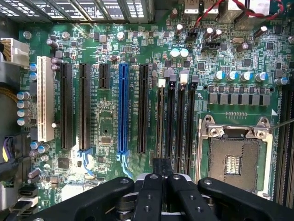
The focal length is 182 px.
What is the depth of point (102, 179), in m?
0.20
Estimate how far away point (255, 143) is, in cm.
18.5
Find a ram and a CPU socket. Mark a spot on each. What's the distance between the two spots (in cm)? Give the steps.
Ram: at (161, 120), depth ≈ 18.4 cm
CPU socket: at (234, 157), depth ≈ 18.7 cm
Offset in the image plane ≈ 8.6 cm
Depth offset = 18.7 - 18.4 = 0.3 cm
Total distance = √(offset in the image plane² + depth offset²) = √(8.6² + 0.3²) = 8.6 cm
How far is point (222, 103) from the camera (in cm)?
18.0
